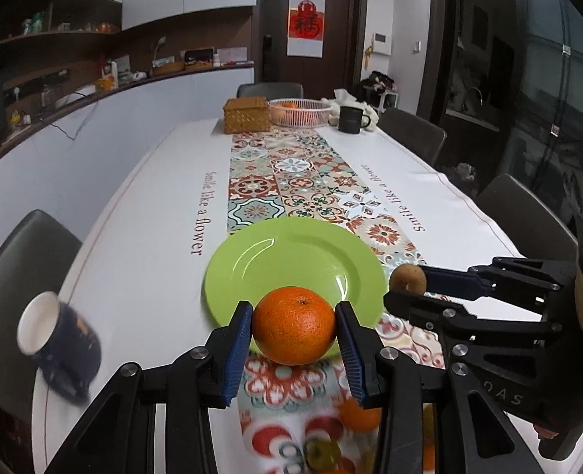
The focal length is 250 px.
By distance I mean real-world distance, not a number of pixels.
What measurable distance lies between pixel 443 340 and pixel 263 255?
260 mm

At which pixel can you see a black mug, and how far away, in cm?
[350, 120], 78.5 cm

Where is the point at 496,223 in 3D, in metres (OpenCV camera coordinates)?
(0.497, -0.039, 0.440)

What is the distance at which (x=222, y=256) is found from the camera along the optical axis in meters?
0.305

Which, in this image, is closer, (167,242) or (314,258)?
(314,258)

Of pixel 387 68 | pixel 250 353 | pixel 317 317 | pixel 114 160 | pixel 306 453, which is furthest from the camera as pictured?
pixel 387 68

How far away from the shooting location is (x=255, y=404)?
186 mm

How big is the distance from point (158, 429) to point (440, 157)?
2397 mm

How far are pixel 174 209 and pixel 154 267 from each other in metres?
0.146

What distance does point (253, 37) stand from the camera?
4.884 feet

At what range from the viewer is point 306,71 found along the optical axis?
191.1 centimetres

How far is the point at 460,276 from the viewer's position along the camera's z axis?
0.401 feet

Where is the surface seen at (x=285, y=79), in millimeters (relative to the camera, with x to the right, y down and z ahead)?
(-58, -1460, 1930)

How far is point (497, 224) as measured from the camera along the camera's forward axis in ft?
1.435

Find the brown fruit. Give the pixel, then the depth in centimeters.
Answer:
(407, 278), 14.5 centimeters

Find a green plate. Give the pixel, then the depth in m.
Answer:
[293,261], 0.322 m

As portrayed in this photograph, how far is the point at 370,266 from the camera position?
301mm

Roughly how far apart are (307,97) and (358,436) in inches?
96.87

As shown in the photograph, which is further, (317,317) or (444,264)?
(444,264)

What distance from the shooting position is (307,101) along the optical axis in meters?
0.945

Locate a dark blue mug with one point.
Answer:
[57, 341]

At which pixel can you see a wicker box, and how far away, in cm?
(247, 115), 73.6 cm
